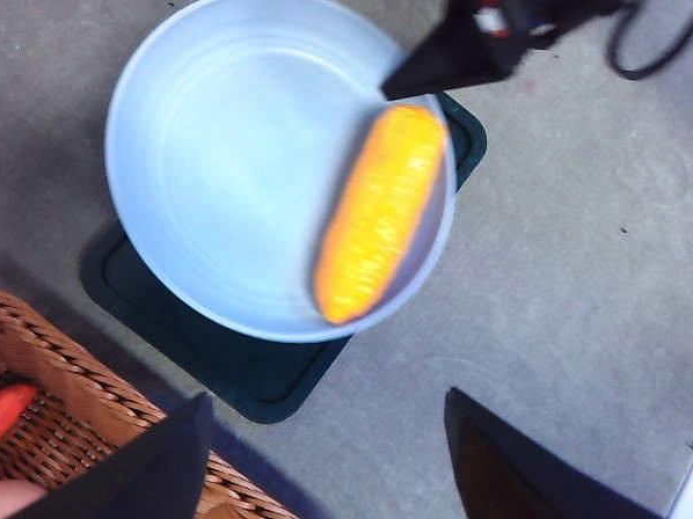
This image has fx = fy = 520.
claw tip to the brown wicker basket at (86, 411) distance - 22.0 cm
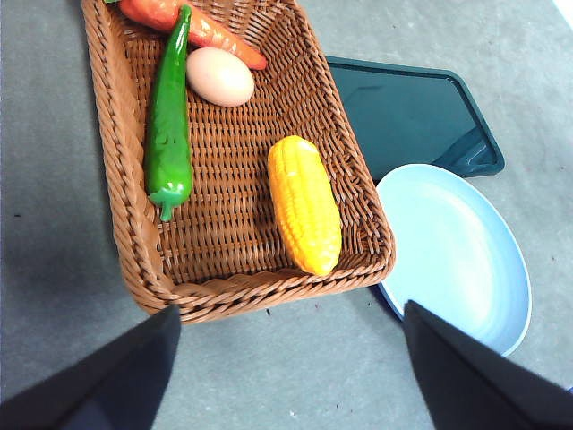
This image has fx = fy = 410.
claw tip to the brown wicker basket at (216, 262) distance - 18.8 cm
